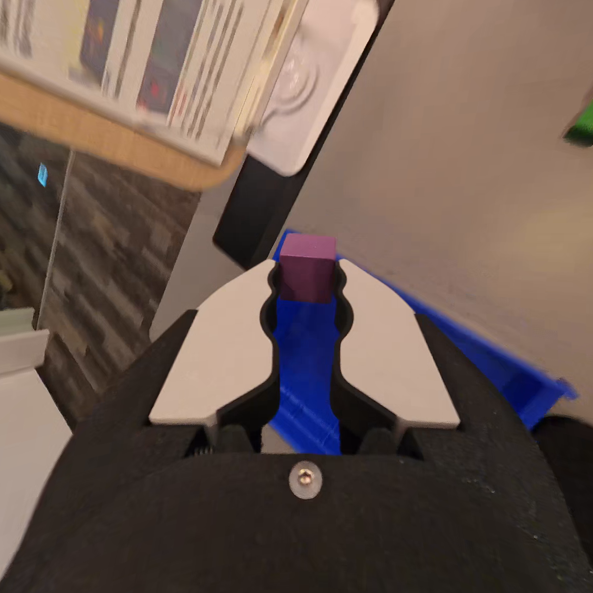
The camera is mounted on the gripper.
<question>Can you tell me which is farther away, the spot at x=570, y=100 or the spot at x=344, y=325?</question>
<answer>The spot at x=570, y=100 is more distant.</answer>
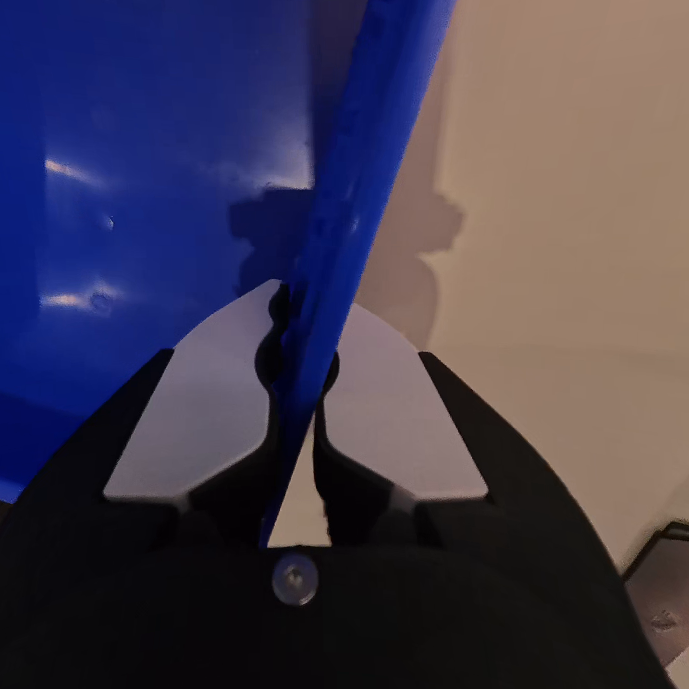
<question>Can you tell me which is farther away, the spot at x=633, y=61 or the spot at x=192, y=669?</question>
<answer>The spot at x=633, y=61 is more distant.</answer>
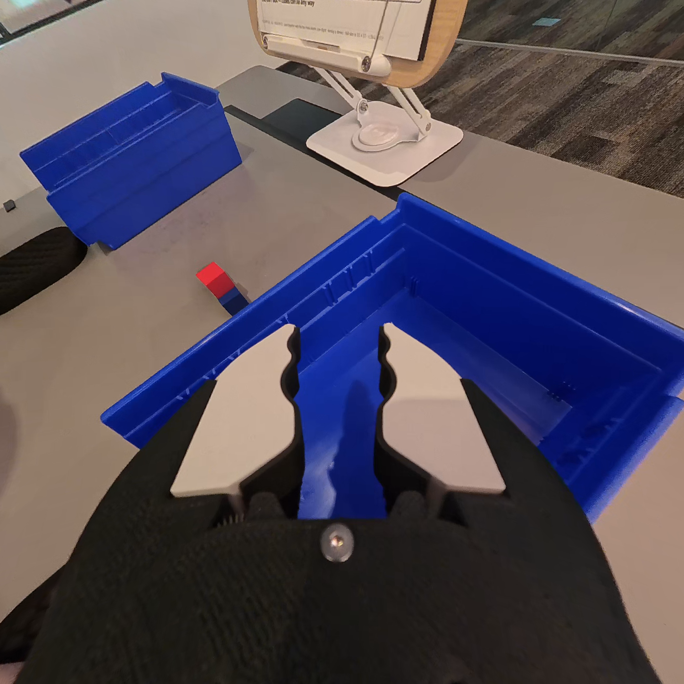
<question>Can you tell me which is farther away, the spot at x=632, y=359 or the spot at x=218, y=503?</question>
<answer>The spot at x=632, y=359 is more distant.</answer>
